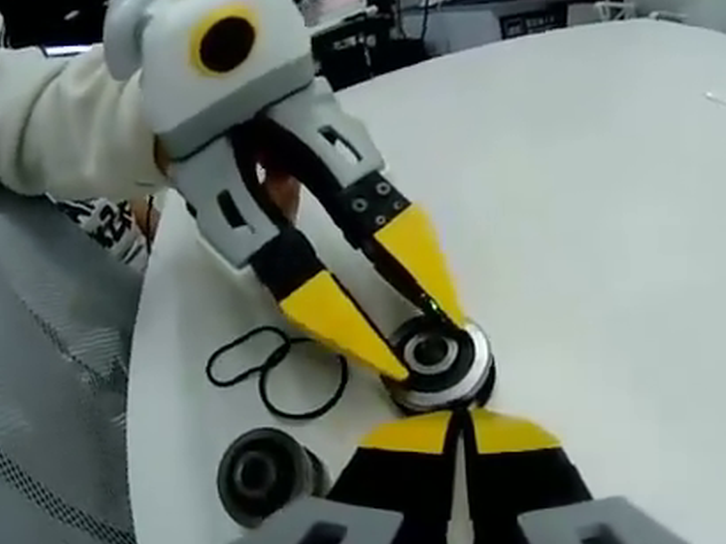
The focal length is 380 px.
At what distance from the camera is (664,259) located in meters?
0.137

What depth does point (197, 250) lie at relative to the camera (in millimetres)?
304

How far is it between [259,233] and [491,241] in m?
0.121

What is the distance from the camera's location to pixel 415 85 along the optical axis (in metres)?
0.471

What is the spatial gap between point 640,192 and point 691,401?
0.459 ft

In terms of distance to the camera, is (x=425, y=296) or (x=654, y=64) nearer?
(x=425, y=296)

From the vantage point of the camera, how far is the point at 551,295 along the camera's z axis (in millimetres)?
153

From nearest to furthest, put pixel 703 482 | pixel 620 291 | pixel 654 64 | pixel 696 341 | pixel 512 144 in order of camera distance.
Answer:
pixel 703 482 < pixel 696 341 < pixel 620 291 < pixel 512 144 < pixel 654 64

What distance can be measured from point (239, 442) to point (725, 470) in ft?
0.576

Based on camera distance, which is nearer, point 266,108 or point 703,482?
point 703,482

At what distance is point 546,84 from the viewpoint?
35.0 cm

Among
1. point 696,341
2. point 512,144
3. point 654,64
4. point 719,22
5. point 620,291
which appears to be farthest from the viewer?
point 719,22

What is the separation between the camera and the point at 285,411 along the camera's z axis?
0.519ft

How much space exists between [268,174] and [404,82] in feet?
1.337

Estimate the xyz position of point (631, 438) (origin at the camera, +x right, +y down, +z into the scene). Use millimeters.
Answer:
(86, 61, 94)

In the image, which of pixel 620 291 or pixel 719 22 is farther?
pixel 719 22

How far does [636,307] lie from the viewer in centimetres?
12.8

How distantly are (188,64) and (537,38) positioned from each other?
70.0 cm

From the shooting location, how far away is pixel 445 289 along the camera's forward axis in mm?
132

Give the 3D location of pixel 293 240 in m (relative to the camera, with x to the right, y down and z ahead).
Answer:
(-0.026, -0.011, 0.136)

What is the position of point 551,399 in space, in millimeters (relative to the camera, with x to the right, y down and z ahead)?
(66, 49, 119)

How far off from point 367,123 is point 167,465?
37.4 centimetres

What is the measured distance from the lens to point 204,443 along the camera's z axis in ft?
0.519
